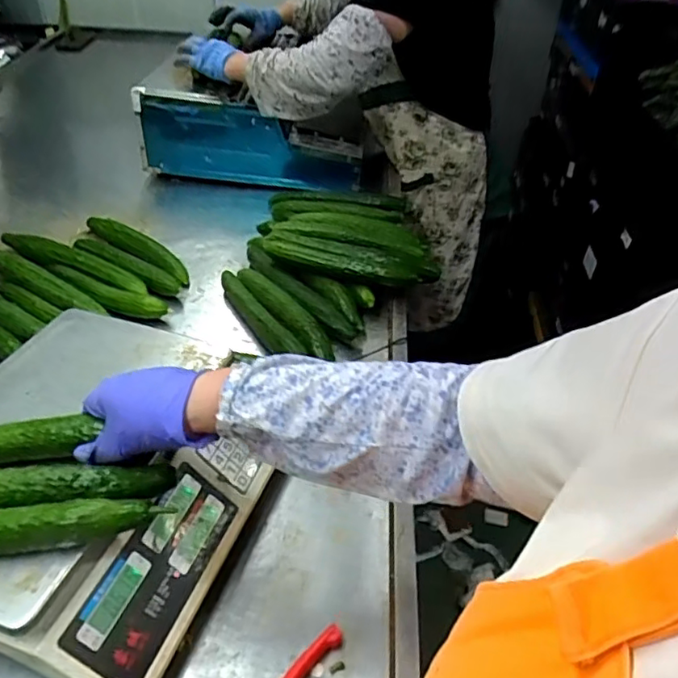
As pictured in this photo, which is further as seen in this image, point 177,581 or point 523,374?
point 177,581

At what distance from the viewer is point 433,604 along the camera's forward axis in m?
1.361

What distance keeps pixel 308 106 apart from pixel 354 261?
0.308m

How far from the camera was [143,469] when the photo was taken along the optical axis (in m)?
0.482

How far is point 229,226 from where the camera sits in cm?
103.9

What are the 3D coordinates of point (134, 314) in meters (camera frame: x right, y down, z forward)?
(-0.296, -0.036, 0.838)

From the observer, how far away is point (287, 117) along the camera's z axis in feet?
3.347

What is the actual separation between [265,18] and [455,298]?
28.83 inches

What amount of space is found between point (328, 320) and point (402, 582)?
38.2cm

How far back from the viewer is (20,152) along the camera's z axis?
1813 millimetres

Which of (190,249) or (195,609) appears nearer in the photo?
(195,609)

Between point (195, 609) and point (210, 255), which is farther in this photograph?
point (210, 255)

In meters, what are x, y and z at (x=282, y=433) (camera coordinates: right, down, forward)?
(-0.041, 0.070, 0.425)

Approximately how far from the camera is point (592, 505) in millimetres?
249

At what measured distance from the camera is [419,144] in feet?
3.587

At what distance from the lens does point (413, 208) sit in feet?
3.848

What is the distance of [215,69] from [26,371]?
28.00 inches

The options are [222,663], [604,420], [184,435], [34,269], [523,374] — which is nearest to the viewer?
[604,420]

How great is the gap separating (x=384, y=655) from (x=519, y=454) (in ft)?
0.940

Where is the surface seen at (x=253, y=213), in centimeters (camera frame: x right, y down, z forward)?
(-15.8, -23.4, 107.9)

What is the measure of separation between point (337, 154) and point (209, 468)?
0.728 meters

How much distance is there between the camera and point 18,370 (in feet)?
2.029

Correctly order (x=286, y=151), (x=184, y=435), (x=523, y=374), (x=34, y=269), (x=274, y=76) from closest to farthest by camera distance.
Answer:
1. (x=523, y=374)
2. (x=184, y=435)
3. (x=34, y=269)
4. (x=274, y=76)
5. (x=286, y=151)
